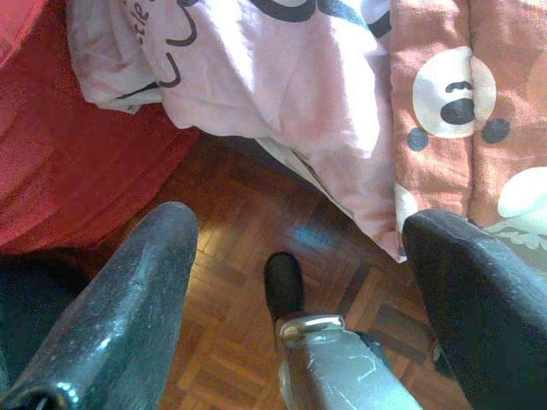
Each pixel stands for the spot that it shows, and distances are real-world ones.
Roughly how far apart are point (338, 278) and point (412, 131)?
49.6 centimetres

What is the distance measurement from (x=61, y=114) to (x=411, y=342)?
677mm

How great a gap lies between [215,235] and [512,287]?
2.047 feet

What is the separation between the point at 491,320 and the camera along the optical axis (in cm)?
6.5

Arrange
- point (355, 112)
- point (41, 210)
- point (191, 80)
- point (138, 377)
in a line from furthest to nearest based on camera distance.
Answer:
point (41, 210), point (191, 80), point (355, 112), point (138, 377)

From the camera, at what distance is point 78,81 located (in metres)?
0.330

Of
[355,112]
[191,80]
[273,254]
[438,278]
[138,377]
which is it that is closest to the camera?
[138,377]

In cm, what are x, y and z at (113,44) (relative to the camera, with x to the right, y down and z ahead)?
(-13.9, -13.8, 29.1)

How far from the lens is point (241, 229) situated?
665 mm

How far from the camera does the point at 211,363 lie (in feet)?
2.150

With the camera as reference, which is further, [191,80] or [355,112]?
[191,80]

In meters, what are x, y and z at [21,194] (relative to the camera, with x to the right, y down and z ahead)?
(-0.260, -0.011, 0.349)

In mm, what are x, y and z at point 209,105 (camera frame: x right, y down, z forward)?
(-51, -78, 266)

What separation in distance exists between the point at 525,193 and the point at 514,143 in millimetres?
35

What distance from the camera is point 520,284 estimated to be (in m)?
0.063

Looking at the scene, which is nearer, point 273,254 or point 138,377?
point 138,377

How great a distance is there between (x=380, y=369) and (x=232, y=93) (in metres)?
0.217

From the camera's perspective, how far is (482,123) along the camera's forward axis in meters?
0.192

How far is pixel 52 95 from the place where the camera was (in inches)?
12.48

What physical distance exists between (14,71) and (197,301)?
0.494 m

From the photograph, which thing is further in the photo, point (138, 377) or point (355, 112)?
point (355, 112)

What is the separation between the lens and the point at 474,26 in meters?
0.178

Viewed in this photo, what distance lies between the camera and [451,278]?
3.05 inches
